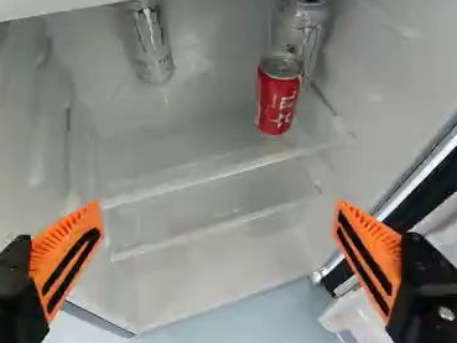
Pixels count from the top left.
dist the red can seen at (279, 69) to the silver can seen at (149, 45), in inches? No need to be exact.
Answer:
8
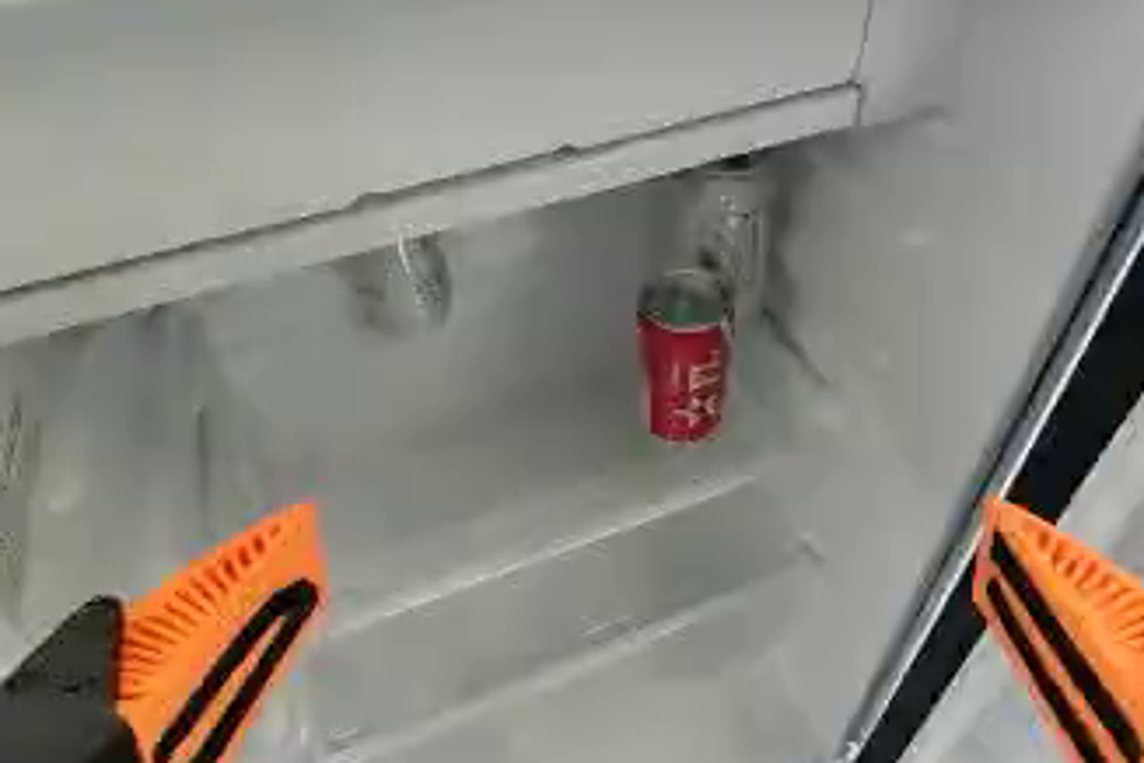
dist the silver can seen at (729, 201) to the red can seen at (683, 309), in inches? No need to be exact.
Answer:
3
